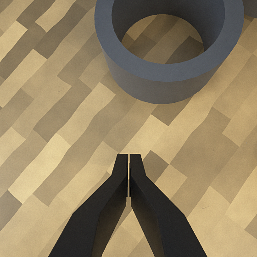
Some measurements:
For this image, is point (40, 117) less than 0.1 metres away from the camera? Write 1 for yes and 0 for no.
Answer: 0
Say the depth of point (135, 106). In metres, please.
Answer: Roughly 0.18 metres.
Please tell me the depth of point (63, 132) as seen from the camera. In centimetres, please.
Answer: Roughly 18 centimetres.
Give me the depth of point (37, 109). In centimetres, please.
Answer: Roughly 18 centimetres.
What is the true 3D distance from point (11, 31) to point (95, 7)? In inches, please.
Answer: Roughly 4 inches.
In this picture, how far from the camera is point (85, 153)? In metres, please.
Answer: Roughly 0.17 metres.
